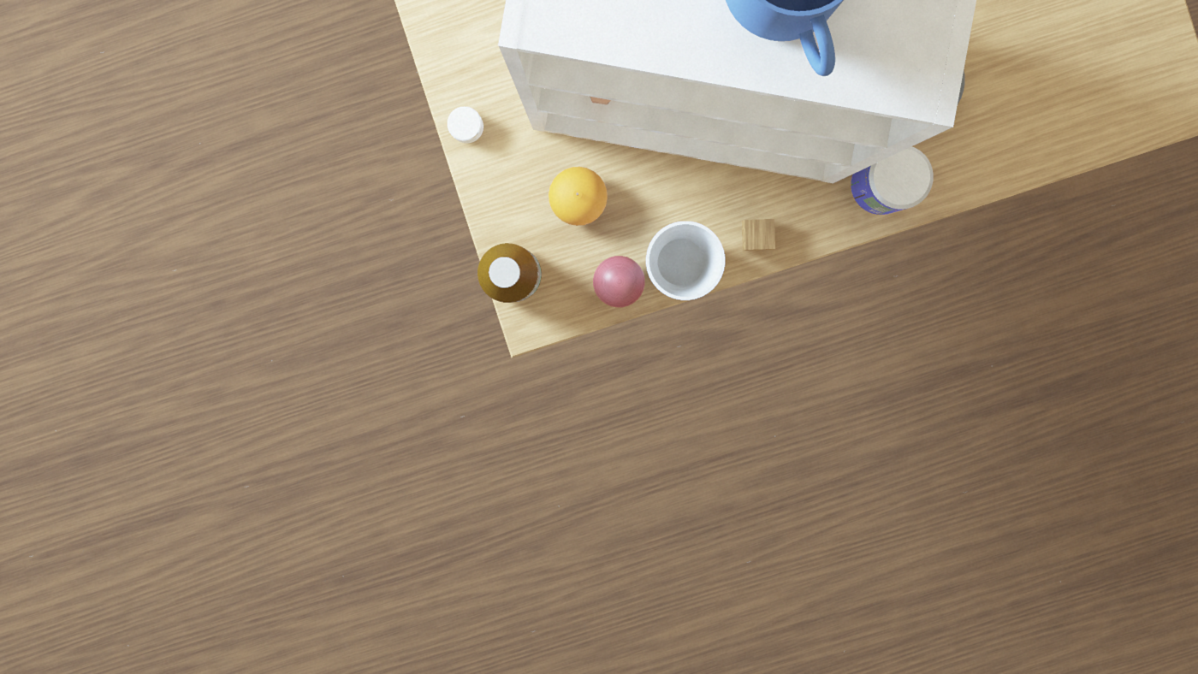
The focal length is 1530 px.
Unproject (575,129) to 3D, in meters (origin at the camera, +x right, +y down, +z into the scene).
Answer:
(-0.026, -0.227, 1.675)

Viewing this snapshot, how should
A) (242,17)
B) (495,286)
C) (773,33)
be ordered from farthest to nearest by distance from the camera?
1. (242,17)
2. (495,286)
3. (773,33)

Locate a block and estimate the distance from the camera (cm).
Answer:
(758, 234), 165.9 cm

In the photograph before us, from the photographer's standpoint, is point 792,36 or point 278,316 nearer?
point 792,36

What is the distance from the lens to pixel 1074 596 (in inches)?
99.16

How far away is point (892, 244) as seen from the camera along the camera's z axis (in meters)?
2.502

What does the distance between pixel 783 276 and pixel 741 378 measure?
180 millimetres

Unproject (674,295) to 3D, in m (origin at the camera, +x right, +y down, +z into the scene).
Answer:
(0.079, -0.043, 1.600)

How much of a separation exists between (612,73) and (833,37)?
24.6 cm

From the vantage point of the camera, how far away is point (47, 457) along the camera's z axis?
8.246ft

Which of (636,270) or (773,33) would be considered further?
(636,270)

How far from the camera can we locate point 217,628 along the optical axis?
2.521 metres

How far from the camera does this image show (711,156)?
1.675 meters

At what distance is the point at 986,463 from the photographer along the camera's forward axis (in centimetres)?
251.2

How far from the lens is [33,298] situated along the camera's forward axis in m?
2.506

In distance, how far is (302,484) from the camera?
2514 mm

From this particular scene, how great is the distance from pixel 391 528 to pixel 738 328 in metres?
0.656

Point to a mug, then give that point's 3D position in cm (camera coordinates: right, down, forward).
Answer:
[791,26], at (13.2, -21.3, 104.8)

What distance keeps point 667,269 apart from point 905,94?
0.603 metres
